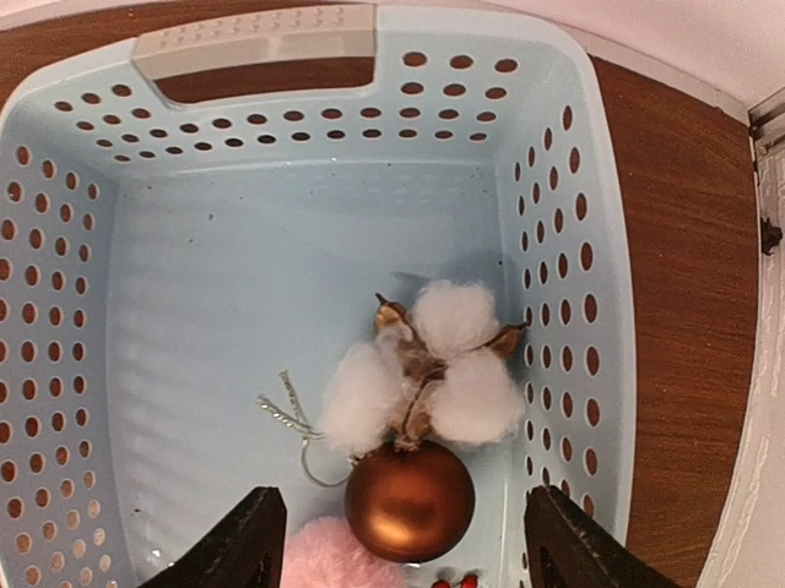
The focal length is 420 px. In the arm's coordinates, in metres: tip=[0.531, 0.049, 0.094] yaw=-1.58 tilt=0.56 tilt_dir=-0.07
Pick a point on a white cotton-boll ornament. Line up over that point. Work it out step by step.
White cotton-boll ornament: pixel (429, 368)
Going straight down, the gripper lands at: (400, 469)
Error right in the picture ≈ 0.012 m
Error up in the picture ≈ 0.035 m
Picture right, in the arm's axes = (cos(yaw), sin(yaw)) = (cos(-1.58), sin(-1.58)) = (-0.009, -1.000)
Picture up, in the arm's axes = (-sin(yaw), cos(yaw)) = (1.000, -0.009)
Move = error right · picture right + error up · picture up = 0.012 · (-0.009, -1.000) + 0.035 · (1.000, -0.009) = (0.035, -0.012) m
New position = tip + move = (0.531, 0.049) + (0.035, -0.012) = (0.566, 0.037) m
Distance to move = √(0.035² + (-0.012)²) = 0.037 m
Already lined up (within 0.02 m)? 0.037 ≥ 0.02, so no
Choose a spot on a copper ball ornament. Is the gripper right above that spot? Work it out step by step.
Copper ball ornament: pixel (410, 499)
Going straight down, the gripper lands at: (400, 469)
Error right in the picture ≈ 0.003 m
Error up in the picture ≈ -0.010 m
Picture right, in the arm's axes = (cos(yaw), sin(yaw)) = (cos(-1.58), sin(-1.58)) = (-0.009, -1.000)
Picture up, in the arm's axes = (-sin(yaw), cos(yaw)) = (1.000, -0.009)
Move = error right · picture right + error up · picture up = 0.003 · (-0.009, -1.000) + (-0.010) · (1.000, -0.009) = (-0.010, -0.003) m
New position = tip + move = (0.531, 0.049) + (-0.010, -0.003) = (0.521, 0.046) m
Distance to move = √((-0.010)² + (-0.003)²) = 0.010 m
Lined up (within 0.02 m)? 0.010 < 0.02, so yes
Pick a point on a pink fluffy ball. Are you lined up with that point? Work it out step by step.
Pink fluffy ball: pixel (325, 557)
Going straight down, the gripper lands at: (400, 469)
Error right in the picture ≈ -0.028 m
Error up in the picture ≈ -0.037 m
Picture right, in the arm's axes = (cos(yaw), sin(yaw)) = (cos(-1.58), sin(-1.58)) = (-0.009, -1.000)
Picture up, in the arm's axes = (-sin(yaw), cos(yaw)) = (1.000, -0.009)
Move = error right · picture right + error up · picture up = -0.028 · (-0.009, -1.000) + (-0.037) · (1.000, -0.009) = (-0.037, 0.028) m
New position = tip + move = (0.531, 0.049) + (-0.037, 0.028) = (0.494, 0.077) m
Distance to move = √((-0.037)² + 0.028²) = 0.046 m
Lined up (within 0.02 m)? 0.046 ≥ 0.02, so no
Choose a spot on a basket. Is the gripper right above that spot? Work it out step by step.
Basket: pixel (244, 257)
Going straight down, the gripper lands at: (400, 469)
Error right in the picture ≈ -0.067 m
Error up in the picture ≈ 0.081 m
Picture right, in the arm's axes = (cos(yaw), sin(yaw)) = (cos(-1.58), sin(-1.58)) = (-0.009, -1.000)
Picture up, in the arm's axes = (-sin(yaw), cos(yaw)) = (1.000, -0.009)
Move = error right · picture right + error up · picture up = -0.067 · (-0.009, -1.000) + 0.081 · (1.000, -0.009) = (0.082, 0.066) m
New position = tip + move = (0.531, 0.049) + (0.082, 0.066) = (0.613, 0.115) m
Distance to move = √(0.082² + 0.066²) = 0.105 m
Lined up (within 0.02 m)? 0.105 ≥ 0.02, so no
